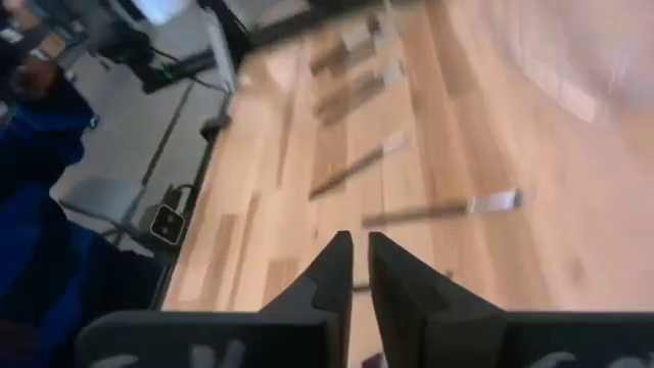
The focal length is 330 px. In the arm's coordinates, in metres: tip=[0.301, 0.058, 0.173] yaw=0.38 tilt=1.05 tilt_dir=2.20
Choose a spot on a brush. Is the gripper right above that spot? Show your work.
Brush: pixel (505, 200)
Spot straight below the gripper: (441, 348)
Gap right in the image: about 0.079 m
Gap up in the image: about 0.116 m
Image right, in the arm's axes = (cos(yaw), sin(yaw)) = (cos(0.38), sin(0.38)) = (0.929, 0.371)
Image up, in the arm's axes = (-sin(yaw), cos(yaw)) = (-0.371, 0.929)
Move = gap right * image right + gap up * image up = 0.079 * (0.929, 0.371) + 0.116 * (-0.371, 0.929) = (0.030, 0.137) m
Goal = tip + move = (0.301, 0.058) + (0.030, 0.137) = (0.331, 0.195) m
Distance to move = sqrt(0.030^2 + 0.137^2) = 0.140 m
Lined up (within 0.02 m)? 0.140 >= 0.02, so no
